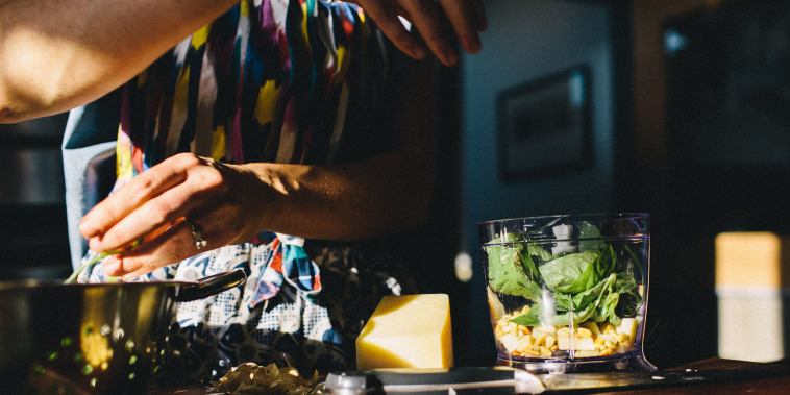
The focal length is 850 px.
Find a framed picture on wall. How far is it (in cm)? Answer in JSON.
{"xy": [545, 125], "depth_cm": 344.1}
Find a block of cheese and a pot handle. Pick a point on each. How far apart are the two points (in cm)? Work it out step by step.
Block of cheese: pixel (408, 334), depth ≈ 73.5 cm
Pot handle: pixel (211, 286), depth ≈ 67.4 cm
Offset across the image ≈ 16.5 cm
Depth offset = 73.5 - 67.4 = 6.1 cm
Total distance = sqrt(offset across the image^2 + depth offset^2) = sqrt(16.5^2 + 6.1^2) = 17.6 cm
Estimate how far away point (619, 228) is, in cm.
74.7
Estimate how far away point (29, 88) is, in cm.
74.9
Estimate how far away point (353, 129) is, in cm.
107.8
